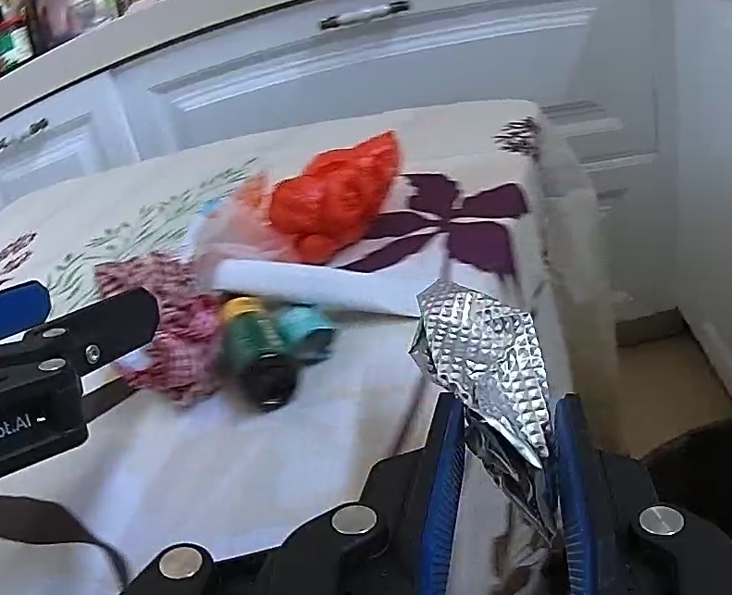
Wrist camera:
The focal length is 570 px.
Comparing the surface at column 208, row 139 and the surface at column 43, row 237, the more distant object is the surface at column 208, row 139.
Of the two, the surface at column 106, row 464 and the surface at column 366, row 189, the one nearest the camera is the surface at column 106, row 464.
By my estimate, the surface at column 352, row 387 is 0.21 m from the camera.
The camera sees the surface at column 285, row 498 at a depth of 0.17 m.
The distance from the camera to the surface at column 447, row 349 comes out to 0.14 m.
